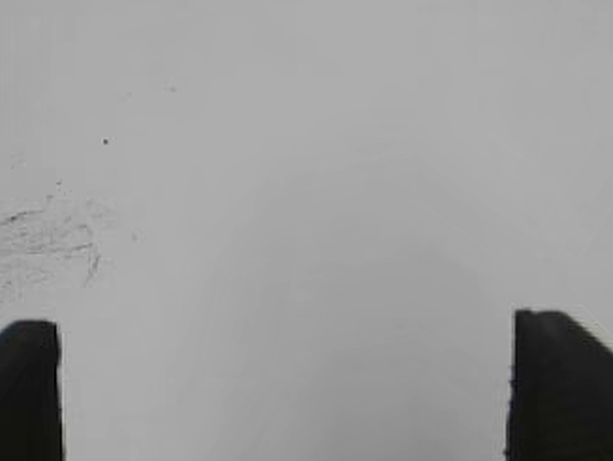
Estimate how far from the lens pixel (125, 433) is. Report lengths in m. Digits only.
0.359
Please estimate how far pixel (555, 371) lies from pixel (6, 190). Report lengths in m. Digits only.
0.355
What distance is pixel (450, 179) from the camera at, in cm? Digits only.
43.7
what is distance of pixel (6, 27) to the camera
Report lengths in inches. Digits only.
18.6
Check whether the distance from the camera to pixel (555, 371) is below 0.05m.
No.
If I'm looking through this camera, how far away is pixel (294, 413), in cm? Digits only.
36.9
